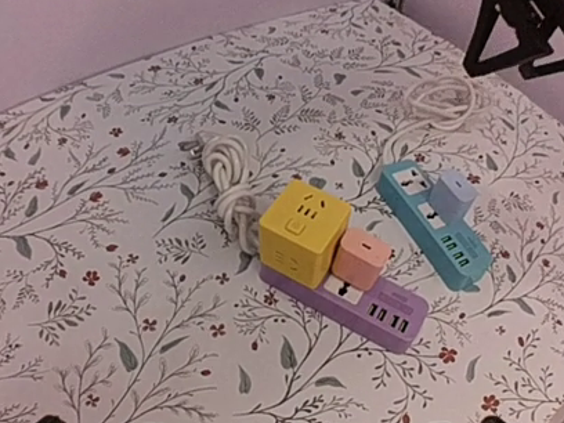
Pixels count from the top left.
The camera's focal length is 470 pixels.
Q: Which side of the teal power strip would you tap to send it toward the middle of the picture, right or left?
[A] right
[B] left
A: A
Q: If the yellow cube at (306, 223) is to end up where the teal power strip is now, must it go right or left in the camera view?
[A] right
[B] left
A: A
